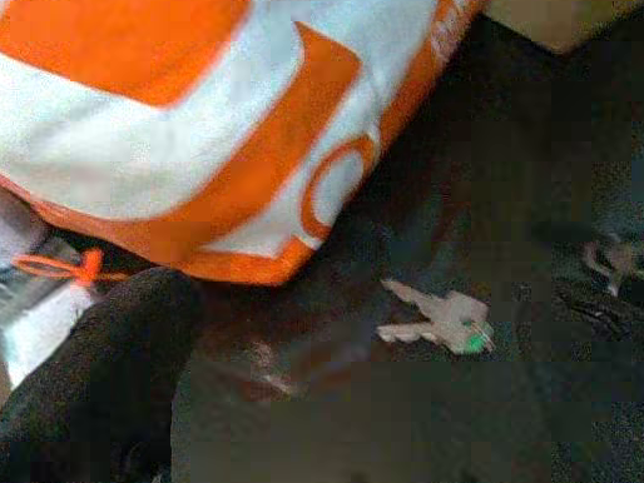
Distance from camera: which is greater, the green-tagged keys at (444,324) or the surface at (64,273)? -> surface at (64,273)
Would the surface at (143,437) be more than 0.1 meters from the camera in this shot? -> no
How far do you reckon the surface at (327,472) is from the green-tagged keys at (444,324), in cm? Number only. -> 8.8
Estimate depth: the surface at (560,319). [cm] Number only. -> 8.5
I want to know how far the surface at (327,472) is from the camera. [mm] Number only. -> 231
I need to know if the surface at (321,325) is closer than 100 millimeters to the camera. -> no
